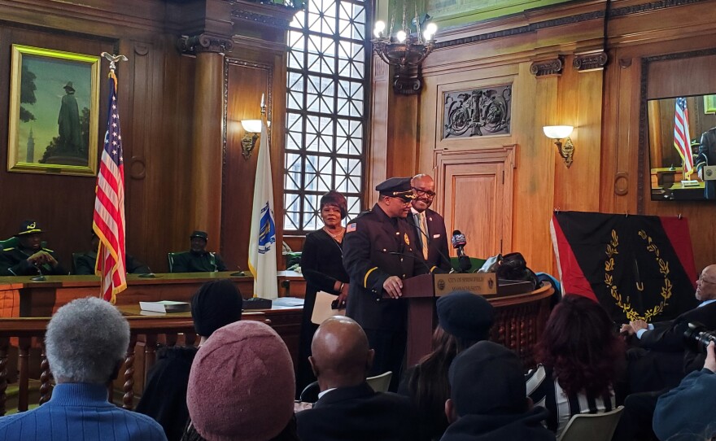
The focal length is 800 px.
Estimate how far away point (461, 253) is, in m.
4.809
